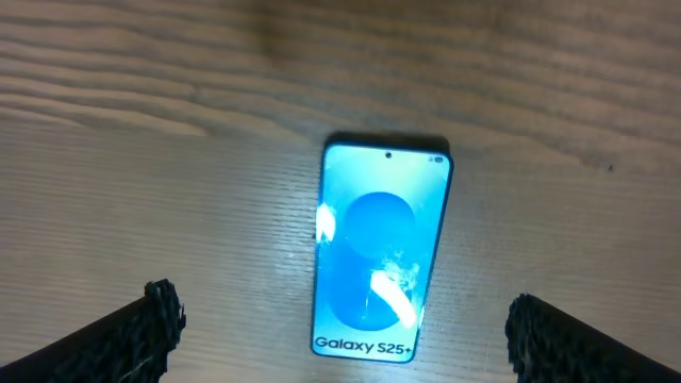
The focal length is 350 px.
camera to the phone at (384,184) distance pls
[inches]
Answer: Somewhere near 8.0 inches.
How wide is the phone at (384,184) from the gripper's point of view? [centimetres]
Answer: Roughly 7.6 centimetres.
